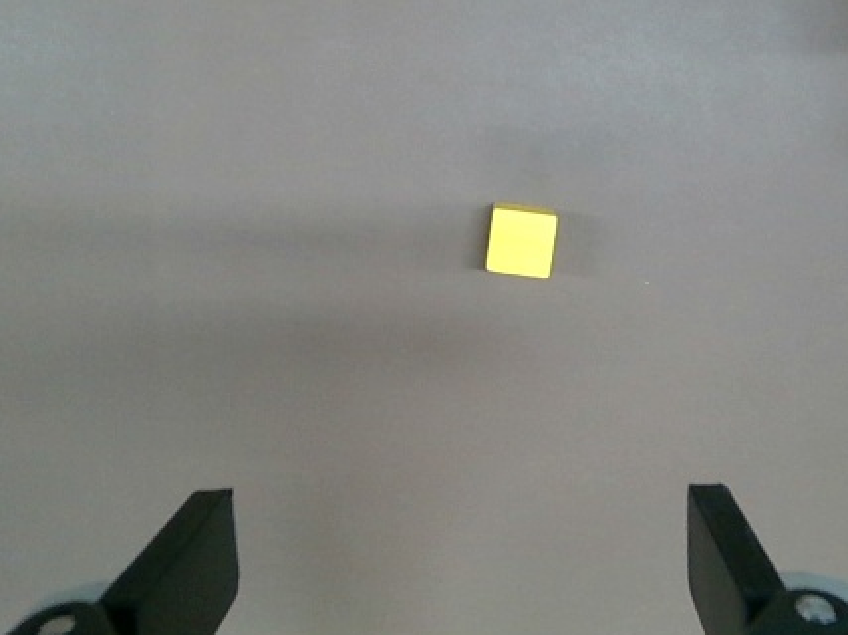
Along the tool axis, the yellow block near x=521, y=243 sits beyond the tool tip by 43 centimeters.
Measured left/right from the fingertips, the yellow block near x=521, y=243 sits 2 centimeters to the right.
